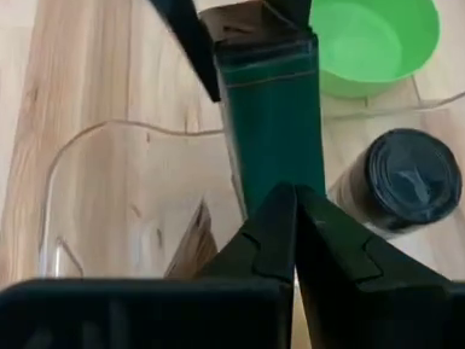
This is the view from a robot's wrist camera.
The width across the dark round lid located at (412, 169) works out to 43 mm.
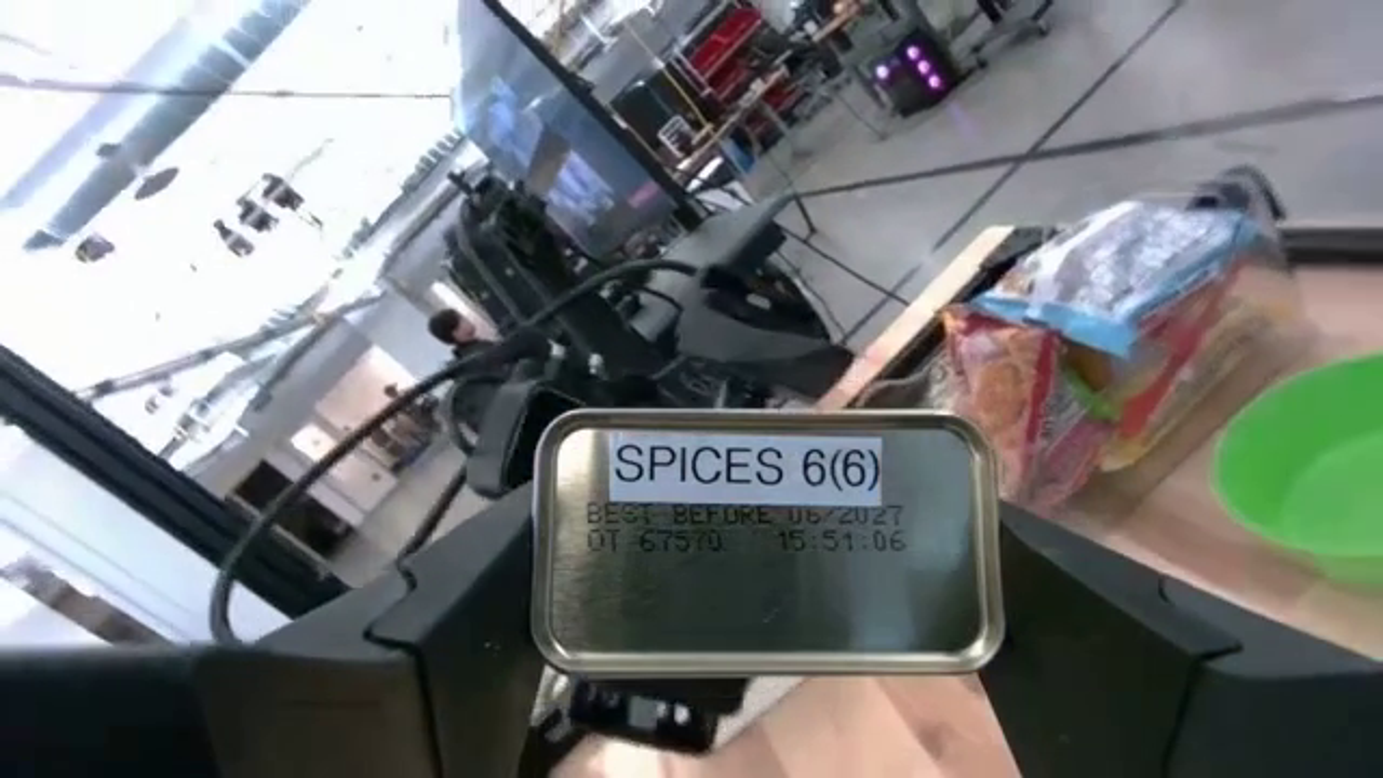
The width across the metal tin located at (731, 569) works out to 33 mm.
